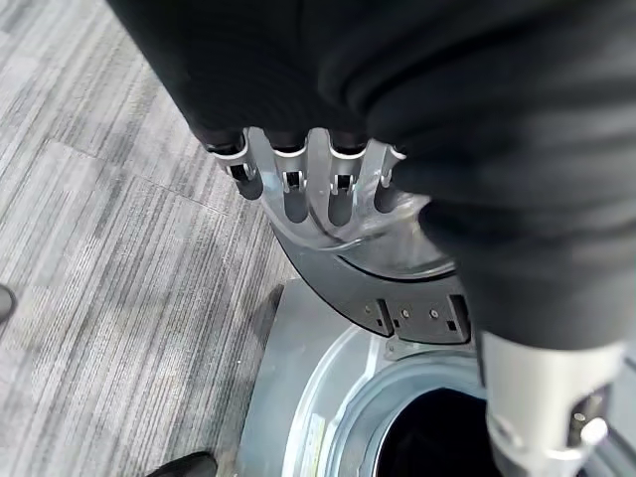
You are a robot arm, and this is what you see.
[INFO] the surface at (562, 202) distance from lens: 0.051 m
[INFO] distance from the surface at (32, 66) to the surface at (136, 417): 0.565 m
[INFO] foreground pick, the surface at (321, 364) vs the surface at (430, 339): The surface at (430, 339)
